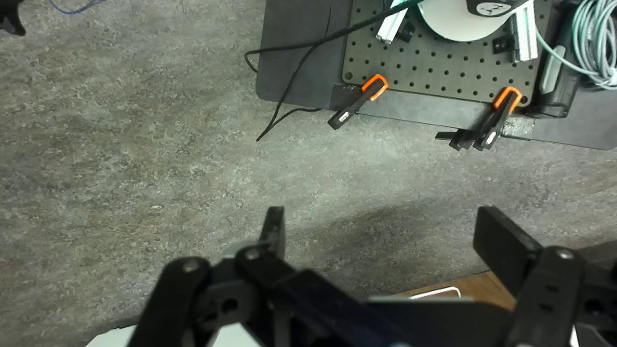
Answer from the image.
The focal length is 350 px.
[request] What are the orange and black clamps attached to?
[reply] The edge of the dark platform
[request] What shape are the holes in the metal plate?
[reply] Small and round
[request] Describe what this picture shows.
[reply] A view down past black gripper parts to a mottled grey floor, with a dark platform at the top right holding a perforated plate, orange and black clamps, cables and part of a white device.
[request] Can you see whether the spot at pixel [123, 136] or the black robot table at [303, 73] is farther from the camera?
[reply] The spot at pixel [123, 136].
